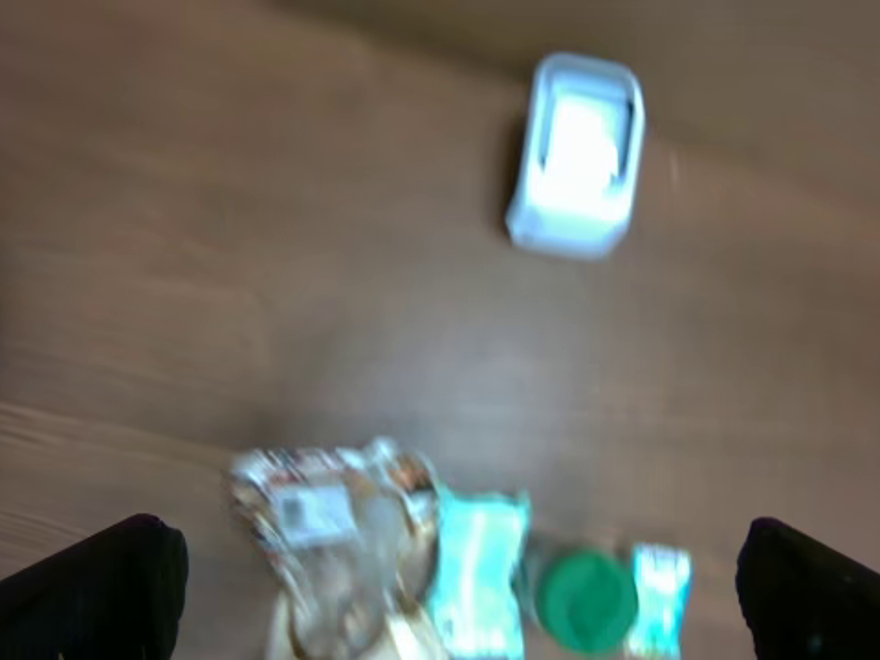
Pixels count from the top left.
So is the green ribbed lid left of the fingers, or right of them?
right
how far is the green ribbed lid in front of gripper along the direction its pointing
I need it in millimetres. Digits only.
202
